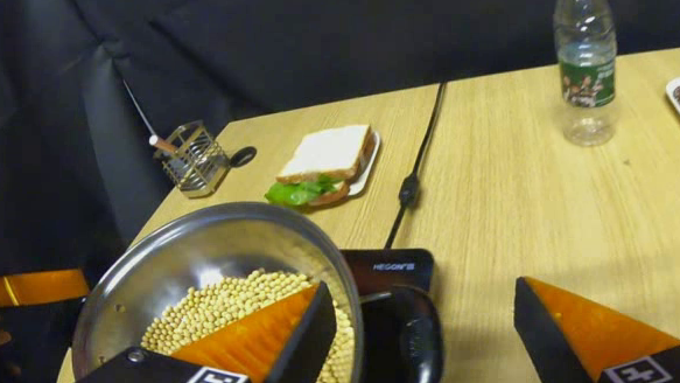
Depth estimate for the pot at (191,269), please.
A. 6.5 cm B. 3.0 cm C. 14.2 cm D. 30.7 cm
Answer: D
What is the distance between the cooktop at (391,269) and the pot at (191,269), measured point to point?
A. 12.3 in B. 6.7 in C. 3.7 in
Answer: B
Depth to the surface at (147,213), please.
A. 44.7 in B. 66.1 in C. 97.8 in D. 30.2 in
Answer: D
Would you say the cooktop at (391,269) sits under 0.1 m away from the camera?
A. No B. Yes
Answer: A
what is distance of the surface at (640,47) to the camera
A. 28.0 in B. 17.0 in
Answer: B
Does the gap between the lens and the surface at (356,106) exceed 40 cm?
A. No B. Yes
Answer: B
